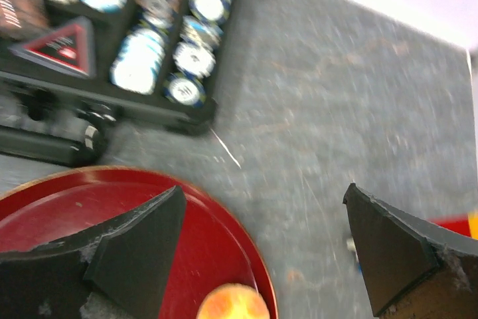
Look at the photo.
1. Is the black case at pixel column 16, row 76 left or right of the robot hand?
left
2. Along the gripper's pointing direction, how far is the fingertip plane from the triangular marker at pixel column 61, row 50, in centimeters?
approximately 17 cm
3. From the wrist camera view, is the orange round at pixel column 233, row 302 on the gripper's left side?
yes
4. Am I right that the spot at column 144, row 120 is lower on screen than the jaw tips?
no
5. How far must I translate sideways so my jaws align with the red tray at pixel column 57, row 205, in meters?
left: 0.20 m
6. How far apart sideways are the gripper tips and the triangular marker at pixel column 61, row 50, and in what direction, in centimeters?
left: 20 cm
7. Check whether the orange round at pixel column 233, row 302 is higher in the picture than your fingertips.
no
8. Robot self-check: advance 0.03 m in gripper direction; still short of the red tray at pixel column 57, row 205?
yes
